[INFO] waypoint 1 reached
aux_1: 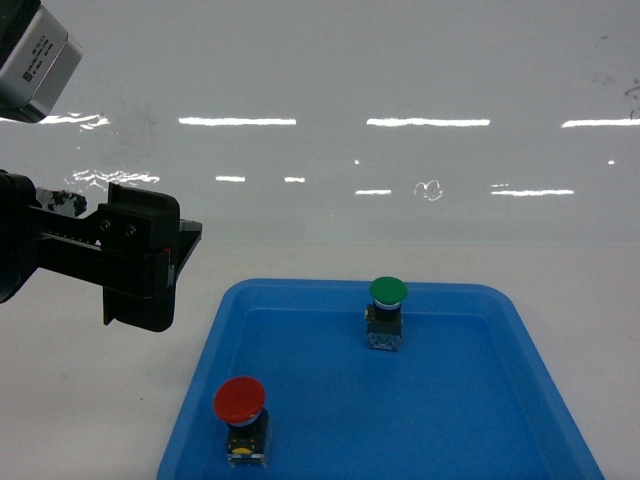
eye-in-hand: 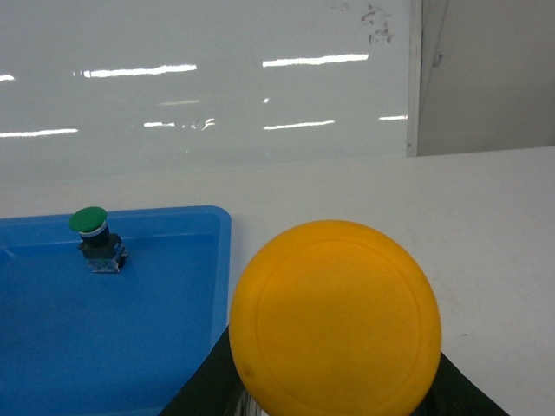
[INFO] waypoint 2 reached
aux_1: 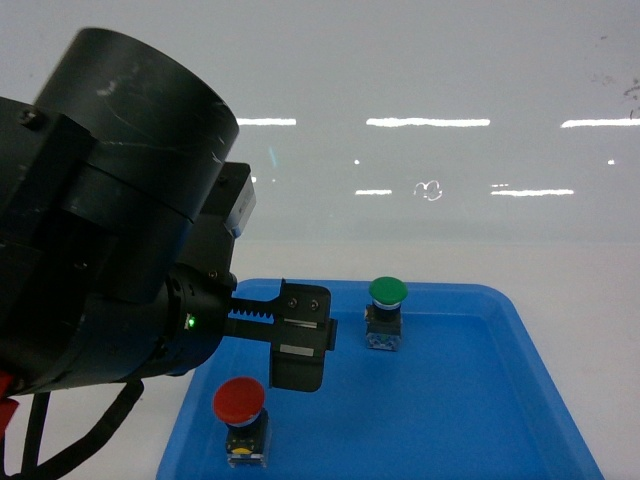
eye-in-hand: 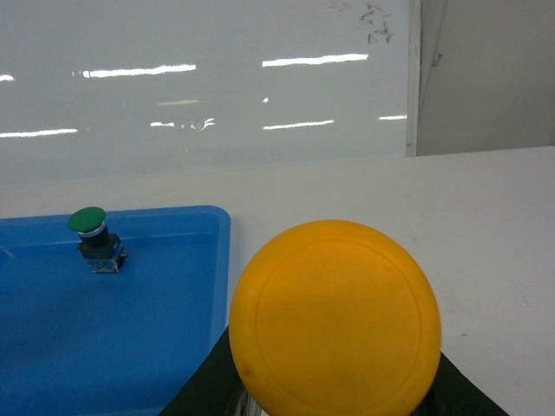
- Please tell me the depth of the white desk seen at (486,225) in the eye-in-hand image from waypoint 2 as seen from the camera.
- About 47.2 cm
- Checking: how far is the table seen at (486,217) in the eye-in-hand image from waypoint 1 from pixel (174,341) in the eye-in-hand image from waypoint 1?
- About 43.4 cm
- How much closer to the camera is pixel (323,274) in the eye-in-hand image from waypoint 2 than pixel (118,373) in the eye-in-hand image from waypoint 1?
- 25.3 cm
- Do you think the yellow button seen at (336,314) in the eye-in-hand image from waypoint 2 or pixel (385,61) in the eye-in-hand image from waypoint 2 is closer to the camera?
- The yellow button seen at (336,314) in the eye-in-hand image from waypoint 2
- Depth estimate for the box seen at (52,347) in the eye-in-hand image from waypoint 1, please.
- About 34.1 cm
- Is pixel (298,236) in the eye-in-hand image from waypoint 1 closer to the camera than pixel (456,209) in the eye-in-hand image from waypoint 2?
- Yes
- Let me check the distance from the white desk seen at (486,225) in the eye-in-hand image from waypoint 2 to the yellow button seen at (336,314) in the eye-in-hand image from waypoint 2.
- About 48.7 cm
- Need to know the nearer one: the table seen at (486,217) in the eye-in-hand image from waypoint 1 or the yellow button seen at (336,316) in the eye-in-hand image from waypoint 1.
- The yellow button
